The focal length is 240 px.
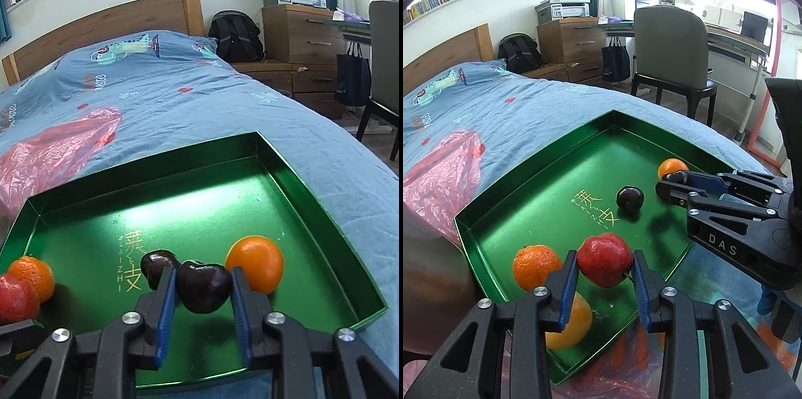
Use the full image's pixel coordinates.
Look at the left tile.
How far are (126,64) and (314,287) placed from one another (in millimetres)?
1222

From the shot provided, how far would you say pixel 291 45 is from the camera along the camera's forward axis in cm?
118.4

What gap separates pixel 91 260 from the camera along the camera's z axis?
194 millimetres

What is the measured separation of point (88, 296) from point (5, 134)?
1.067 metres

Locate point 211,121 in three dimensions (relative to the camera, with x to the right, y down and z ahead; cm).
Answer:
(1.9, -13.0, 37.9)

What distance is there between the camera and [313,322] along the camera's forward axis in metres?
0.124

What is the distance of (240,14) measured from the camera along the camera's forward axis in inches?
50.52

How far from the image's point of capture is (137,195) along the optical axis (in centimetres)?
25.3

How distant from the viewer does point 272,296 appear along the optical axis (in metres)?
0.144

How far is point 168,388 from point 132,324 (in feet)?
0.175

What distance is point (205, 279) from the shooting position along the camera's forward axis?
0.109 m

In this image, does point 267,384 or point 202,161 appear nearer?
point 267,384

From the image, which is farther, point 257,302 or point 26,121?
point 26,121

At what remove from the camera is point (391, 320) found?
100mm

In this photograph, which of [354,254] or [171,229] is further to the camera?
[171,229]

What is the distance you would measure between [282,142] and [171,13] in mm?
1564

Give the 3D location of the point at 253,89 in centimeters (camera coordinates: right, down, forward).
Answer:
(13.8, -28.7, 55.7)

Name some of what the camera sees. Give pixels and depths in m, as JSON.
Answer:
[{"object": "dark purple plum", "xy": [205, 285], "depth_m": 0.107}, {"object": "orange mandarin", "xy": [255, 263], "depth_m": 0.132}, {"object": "shallow green metal tray", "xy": [304, 210], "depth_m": 0.181}]
